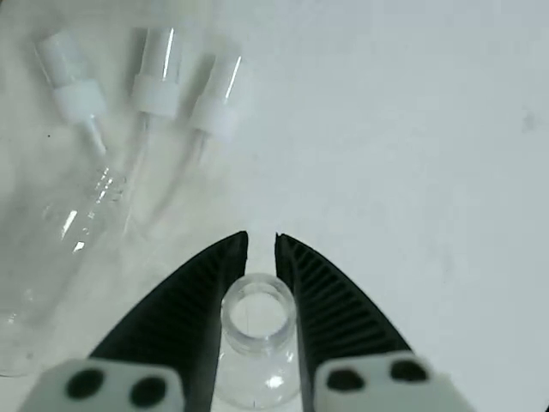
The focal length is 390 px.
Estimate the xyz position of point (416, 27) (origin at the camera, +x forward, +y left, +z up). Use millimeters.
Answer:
(240, -90, 107)

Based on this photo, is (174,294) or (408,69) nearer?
(174,294)

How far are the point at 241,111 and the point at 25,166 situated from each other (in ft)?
0.385

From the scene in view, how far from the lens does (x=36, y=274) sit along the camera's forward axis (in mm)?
216

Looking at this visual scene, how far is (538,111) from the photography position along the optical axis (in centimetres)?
27.9

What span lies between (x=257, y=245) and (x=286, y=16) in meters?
0.136

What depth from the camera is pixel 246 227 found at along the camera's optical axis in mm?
241

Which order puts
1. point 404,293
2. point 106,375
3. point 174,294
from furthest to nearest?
1. point 404,293
2. point 174,294
3. point 106,375

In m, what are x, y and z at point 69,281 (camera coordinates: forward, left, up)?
(0.222, 0.114, -0.046)

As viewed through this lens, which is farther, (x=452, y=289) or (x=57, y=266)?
(x=452, y=289)

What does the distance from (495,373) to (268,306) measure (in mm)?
227

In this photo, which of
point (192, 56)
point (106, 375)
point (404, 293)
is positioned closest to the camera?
point (106, 375)

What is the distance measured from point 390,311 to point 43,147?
9.80 inches

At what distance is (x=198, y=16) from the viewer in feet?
0.682

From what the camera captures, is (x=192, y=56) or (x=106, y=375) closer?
(x=106, y=375)

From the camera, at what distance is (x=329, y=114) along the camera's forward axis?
0.780 feet

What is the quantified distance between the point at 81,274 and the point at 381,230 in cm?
19.0

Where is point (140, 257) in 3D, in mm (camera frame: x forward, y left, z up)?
(229, 76, -34)

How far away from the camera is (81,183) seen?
211mm

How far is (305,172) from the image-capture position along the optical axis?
0.242 metres

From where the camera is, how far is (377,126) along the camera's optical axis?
24.8 cm

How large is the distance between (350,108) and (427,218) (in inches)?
3.88

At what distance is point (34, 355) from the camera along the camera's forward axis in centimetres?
22.6
